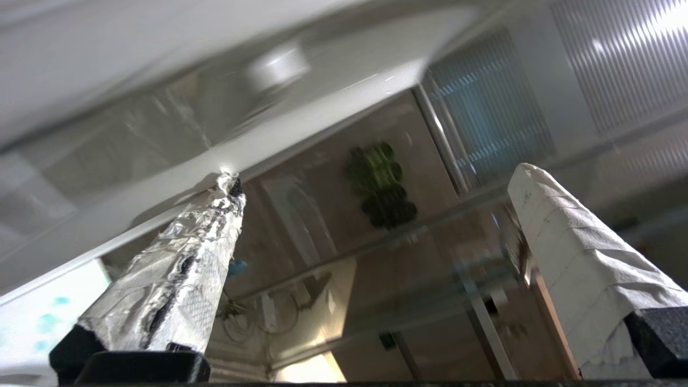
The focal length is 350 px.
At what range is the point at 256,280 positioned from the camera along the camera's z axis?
2.504ft

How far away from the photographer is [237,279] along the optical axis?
2.530ft

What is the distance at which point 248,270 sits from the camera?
761mm
